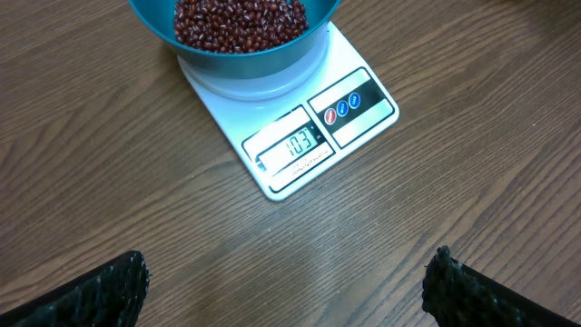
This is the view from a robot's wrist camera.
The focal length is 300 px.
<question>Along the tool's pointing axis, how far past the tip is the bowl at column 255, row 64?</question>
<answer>6.1 inches</answer>
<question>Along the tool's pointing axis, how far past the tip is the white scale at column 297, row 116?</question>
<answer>7.6 inches</answer>
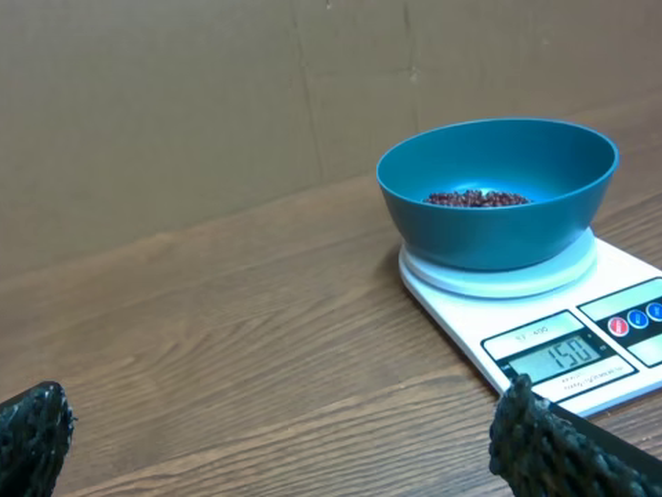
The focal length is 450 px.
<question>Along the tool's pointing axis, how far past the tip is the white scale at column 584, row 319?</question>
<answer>6.6 inches</answer>
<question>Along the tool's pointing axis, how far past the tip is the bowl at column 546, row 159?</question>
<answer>11.8 inches</answer>
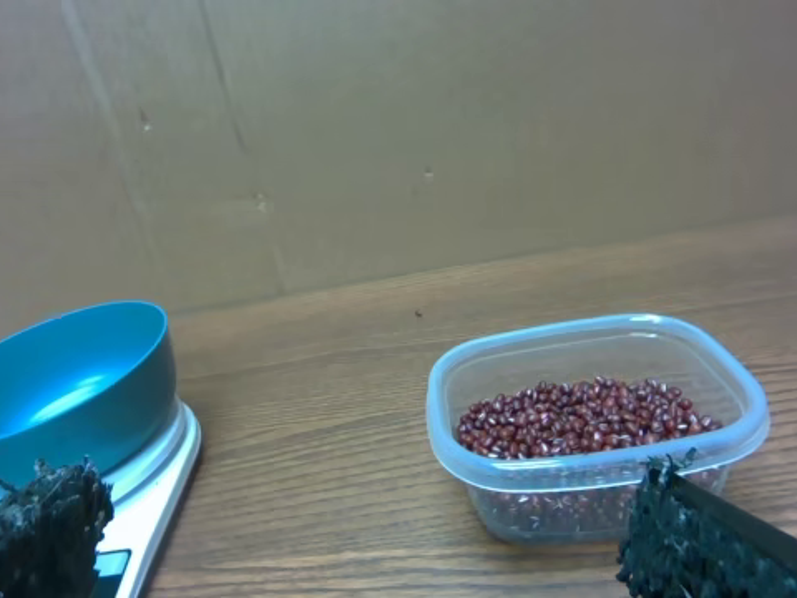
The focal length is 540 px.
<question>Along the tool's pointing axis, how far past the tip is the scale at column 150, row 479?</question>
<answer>7.8 inches</answer>
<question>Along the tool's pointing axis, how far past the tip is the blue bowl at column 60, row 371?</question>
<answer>11.5 inches</answer>
